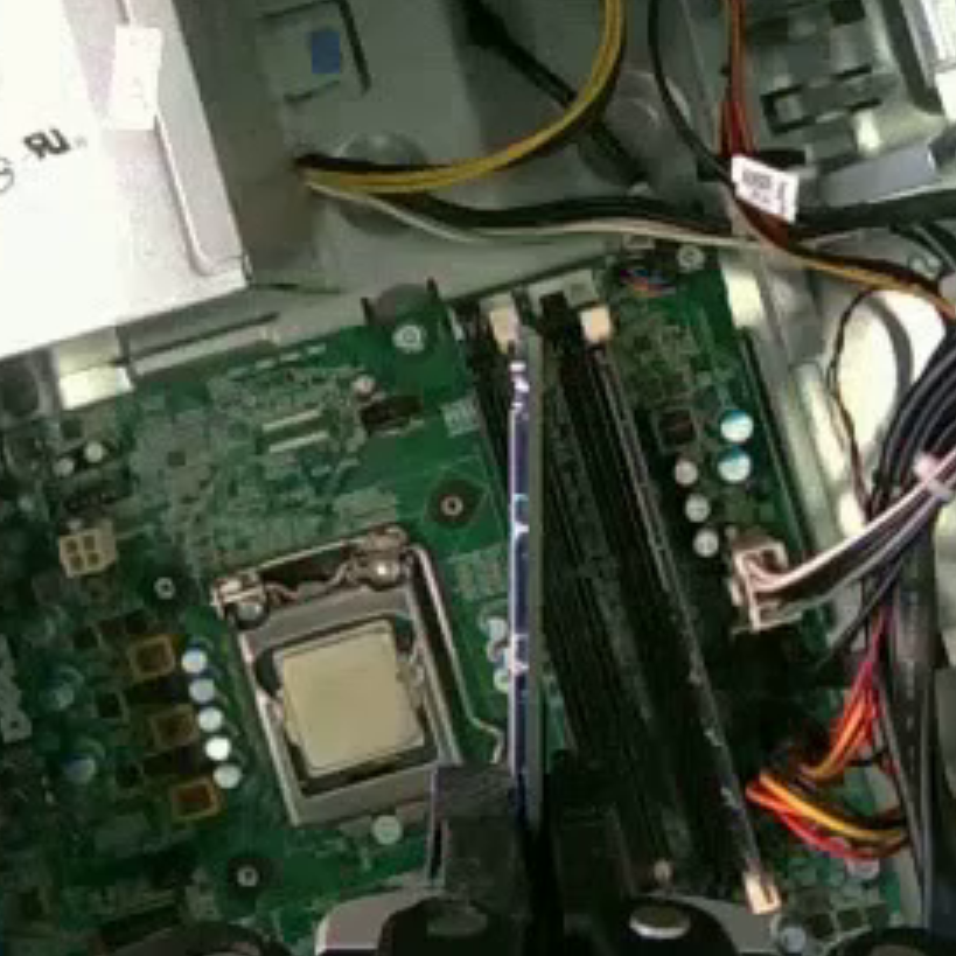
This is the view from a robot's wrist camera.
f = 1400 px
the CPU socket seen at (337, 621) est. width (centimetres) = 4.9
